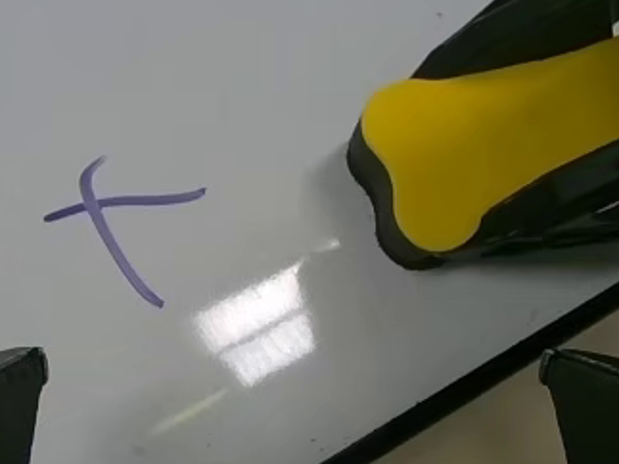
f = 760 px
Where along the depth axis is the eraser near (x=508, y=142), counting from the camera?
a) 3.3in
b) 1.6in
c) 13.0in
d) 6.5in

d) 6.5in

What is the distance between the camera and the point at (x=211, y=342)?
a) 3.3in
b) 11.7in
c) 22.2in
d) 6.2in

d) 6.2in

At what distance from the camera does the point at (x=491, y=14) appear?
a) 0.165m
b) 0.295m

a) 0.165m

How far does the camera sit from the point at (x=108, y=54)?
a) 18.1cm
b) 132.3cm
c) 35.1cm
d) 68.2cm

a) 18.1cm

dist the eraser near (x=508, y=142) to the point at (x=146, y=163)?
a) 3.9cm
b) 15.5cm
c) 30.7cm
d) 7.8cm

d) 7.8cm

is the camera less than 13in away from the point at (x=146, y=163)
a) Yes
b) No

a) Yes

